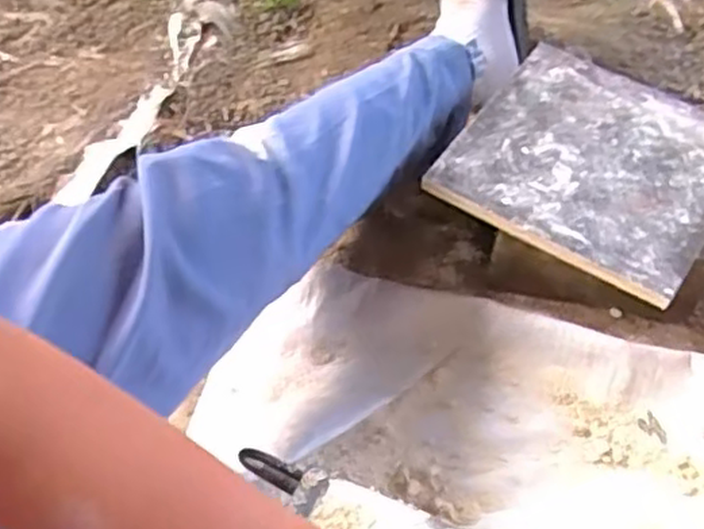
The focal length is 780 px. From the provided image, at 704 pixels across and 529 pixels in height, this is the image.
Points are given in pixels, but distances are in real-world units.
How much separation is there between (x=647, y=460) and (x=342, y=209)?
0.351 m

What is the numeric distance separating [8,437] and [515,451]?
495 millimetres

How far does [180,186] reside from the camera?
558mm

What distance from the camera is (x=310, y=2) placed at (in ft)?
3.449

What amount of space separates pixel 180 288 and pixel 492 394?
0.339 m

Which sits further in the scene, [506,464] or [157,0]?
[157,0]

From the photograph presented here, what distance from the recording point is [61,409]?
32.7 cm

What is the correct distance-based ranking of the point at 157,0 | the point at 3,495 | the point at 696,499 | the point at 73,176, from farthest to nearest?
the point at 157,0, the point at 73,176, the point at 696,499, the point at 3,495

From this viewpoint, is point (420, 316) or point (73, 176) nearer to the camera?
point (420, 316)

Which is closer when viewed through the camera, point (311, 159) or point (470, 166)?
point (311, 159)

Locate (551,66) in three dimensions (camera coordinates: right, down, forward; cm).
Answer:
(21.9, -21.7, 86.4)

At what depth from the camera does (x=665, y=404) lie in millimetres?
725

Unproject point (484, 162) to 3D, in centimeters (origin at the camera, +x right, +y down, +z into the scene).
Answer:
(13.0, -10.0, 77.1)

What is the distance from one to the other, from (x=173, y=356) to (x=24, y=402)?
0.665ft

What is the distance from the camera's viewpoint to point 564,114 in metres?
0.820

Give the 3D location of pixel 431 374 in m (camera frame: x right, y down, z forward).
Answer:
(0.076, 0.104, 0.746)

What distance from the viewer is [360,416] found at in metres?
0.710

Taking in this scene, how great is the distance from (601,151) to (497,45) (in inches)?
7.53

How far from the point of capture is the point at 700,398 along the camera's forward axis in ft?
2.377

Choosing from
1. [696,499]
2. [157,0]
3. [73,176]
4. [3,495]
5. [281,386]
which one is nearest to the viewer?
[3,495]

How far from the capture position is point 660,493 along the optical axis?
0.676m

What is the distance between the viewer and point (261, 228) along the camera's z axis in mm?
582

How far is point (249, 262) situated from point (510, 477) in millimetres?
305
